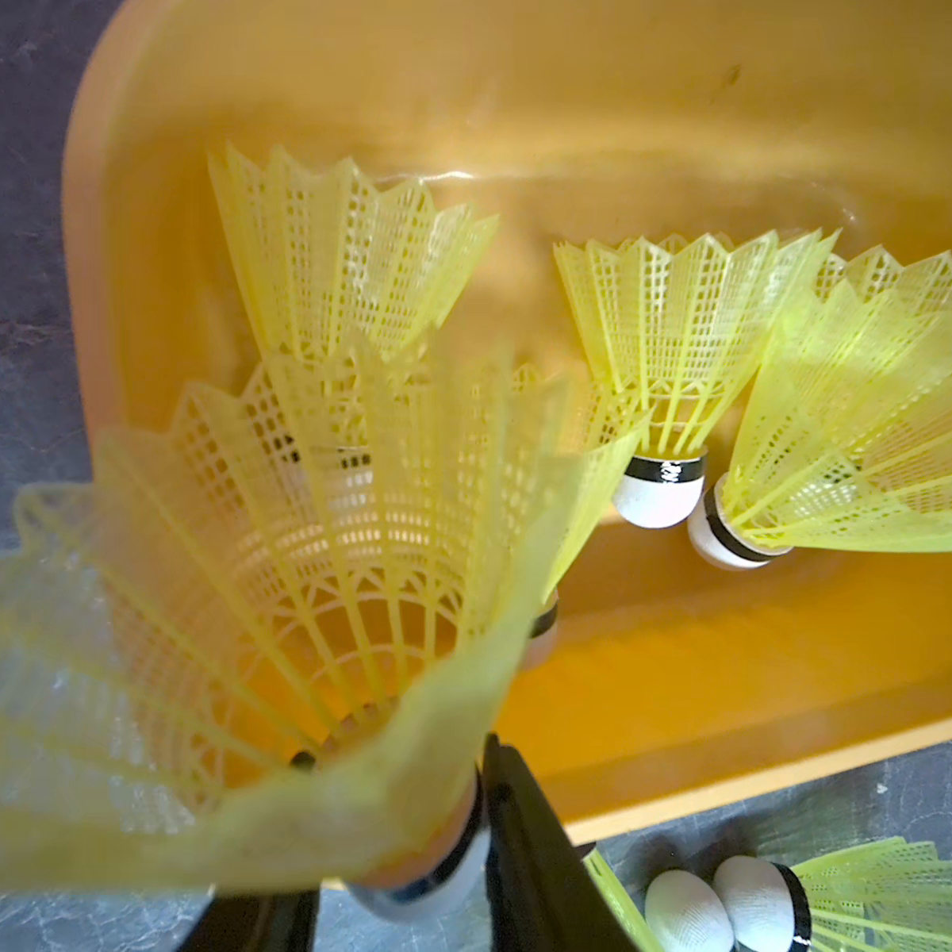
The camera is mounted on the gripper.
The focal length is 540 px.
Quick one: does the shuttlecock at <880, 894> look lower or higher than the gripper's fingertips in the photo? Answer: lower
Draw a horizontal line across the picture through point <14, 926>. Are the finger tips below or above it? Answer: above
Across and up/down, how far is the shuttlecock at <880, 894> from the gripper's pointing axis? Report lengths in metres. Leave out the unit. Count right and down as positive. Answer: [0.16, 0.12]
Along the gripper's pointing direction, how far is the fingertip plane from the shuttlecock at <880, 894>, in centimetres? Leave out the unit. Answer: 4
